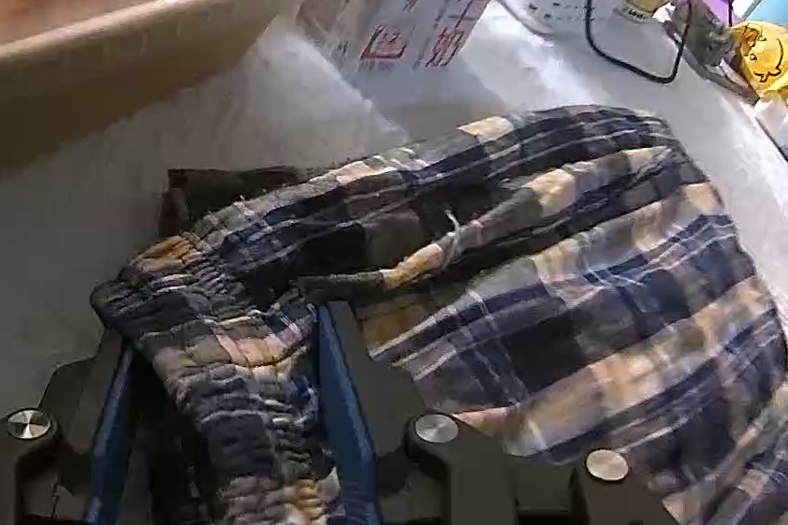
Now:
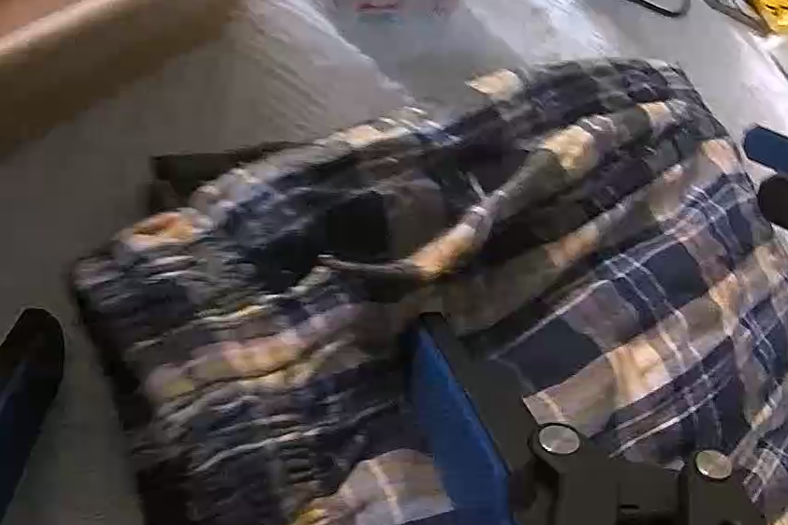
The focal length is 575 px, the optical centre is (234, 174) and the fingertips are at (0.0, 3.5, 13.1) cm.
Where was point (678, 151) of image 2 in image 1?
[657, 190]
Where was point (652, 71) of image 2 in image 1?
[636, 119]
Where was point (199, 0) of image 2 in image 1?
[224, 21]
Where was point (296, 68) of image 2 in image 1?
[301, 106]
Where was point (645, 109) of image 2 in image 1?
[627, 155]
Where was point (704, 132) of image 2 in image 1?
[684, 177]
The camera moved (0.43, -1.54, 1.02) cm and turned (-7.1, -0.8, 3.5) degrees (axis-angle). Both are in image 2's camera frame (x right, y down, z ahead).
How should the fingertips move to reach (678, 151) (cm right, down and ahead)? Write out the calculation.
In image 1: (657, 190)
Lens distortion: noticeable, but triangulation still works here
Without the rotation = (657, 190) rotated by (7.1, 0.8, -3.5) degrees = (671, 92)
Disparity in y = 92 − 151 = -59 px
Pixels from centre = 92 − 174 = -82 px
Depth = (focal length × move down − pixels from centre × move ahead) ÷ disparity = (575 × (-1.54) − (-82) × 1.02) ÷ (-59) = (-885.5 − (-83.64)) ÷ (-59) = -801.86 ÷ (-59) = 13.6 cm
Right of the camera ≈ 13.5 cm
Down from the camera ≈ -0.7 cm
Offset = (right, down, depth) − fingertips = (13.5, -0.7, 13.6) − (0.0, 3.5, 13.1) = (13.5, -4.2, 0.5) cm
Between the fingers? no
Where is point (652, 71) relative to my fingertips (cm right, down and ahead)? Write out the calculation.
In image 1: (636, 119)
Lens distortion: too large to triangulate
Depth ≈ 15.7 cm
Right of the camera ≈ 14.4 cm
Down from the camera ≈ -3.5 cm
Offset = (right, down, depth) − fingertips = (14.4, -3.5, 15.7) − (0.0, 3.5, 13.1) = (14.4, -7.0, 2.6) cm
Between the fingers? no
